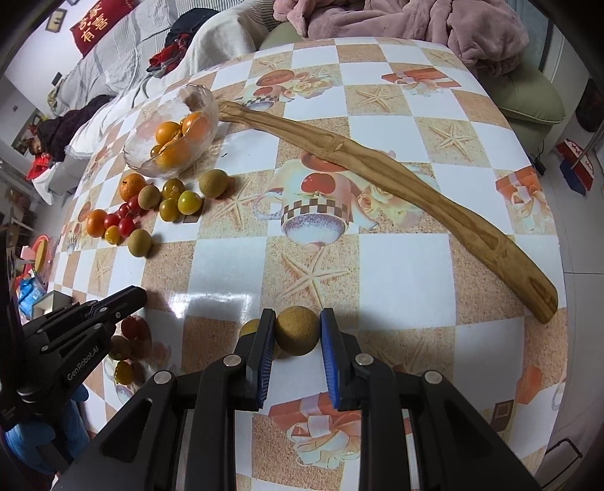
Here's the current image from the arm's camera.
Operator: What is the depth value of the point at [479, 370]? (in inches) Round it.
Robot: Around 4 in.
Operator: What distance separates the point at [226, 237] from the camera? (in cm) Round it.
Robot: Depth: 18 cm.
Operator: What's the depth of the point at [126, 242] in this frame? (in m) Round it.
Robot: 0.21 m.
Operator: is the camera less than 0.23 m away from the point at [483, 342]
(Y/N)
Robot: Y.
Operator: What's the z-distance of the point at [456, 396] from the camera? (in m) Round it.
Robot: Roughly 0.05 m.
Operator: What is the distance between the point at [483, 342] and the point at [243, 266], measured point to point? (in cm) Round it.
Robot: approx 18 cm
